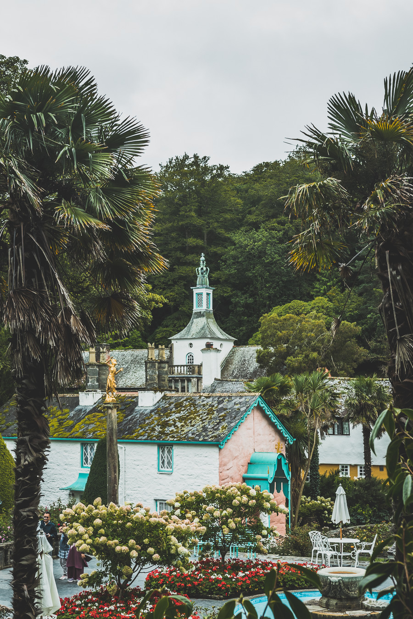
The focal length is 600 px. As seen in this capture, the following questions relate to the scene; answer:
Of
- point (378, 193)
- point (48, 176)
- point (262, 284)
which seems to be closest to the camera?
point (378, 193)

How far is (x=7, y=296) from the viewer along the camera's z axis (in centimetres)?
904

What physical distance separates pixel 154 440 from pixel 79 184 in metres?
14.3

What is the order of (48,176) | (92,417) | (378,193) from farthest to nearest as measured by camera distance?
(92,417)
(48,176)
(378,193)

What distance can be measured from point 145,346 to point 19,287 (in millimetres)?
49143

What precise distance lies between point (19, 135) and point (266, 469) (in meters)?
16.0

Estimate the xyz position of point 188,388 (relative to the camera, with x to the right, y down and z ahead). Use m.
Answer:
(-1.04, 4.56, 34.34)

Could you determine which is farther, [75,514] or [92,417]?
[92,417]

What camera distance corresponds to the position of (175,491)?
22.1m

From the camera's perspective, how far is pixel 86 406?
26.8 metres

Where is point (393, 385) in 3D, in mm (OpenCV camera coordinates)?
(2562, 1044, 8148)

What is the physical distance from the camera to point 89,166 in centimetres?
973

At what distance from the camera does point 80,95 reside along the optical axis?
32.1 feet

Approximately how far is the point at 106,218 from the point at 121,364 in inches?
1573

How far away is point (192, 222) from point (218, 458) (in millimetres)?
44487

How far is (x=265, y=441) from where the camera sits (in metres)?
23.2

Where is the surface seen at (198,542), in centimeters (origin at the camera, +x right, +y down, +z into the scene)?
(-18, 489, 1252)

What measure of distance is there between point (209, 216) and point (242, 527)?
53116 mm

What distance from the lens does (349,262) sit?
31.6ft

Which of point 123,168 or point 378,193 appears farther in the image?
point 123,168

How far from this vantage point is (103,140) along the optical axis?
10438mm

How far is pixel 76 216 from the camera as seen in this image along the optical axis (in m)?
9.38

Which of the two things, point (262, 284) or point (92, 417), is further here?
point (262, 284)
